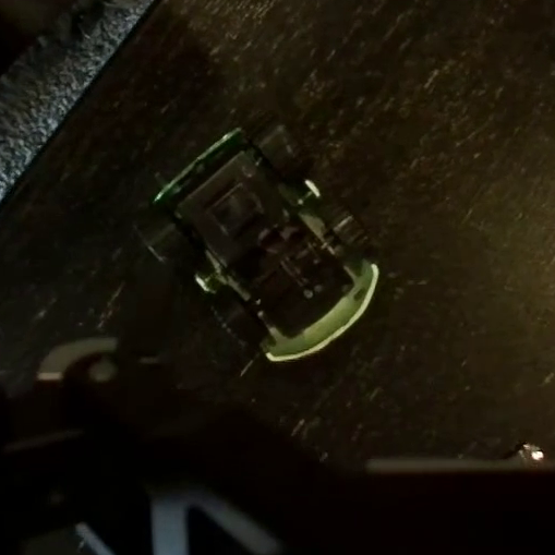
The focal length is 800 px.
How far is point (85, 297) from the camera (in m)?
0.325
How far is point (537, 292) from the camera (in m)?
0.330
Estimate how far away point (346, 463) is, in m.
0.329
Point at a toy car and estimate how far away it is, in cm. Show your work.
Location: (248, 233)
Endpoints: (194, 160), (335, 338)
Size in pixels = sqrt((335 - 194)**2 + (338 - 160)**2) = 227 px
Actual size ~ 9.0 cm
Distance = focal length * actual size / size in pixels = 800 * 9.0 / 227 = 31.7 cm
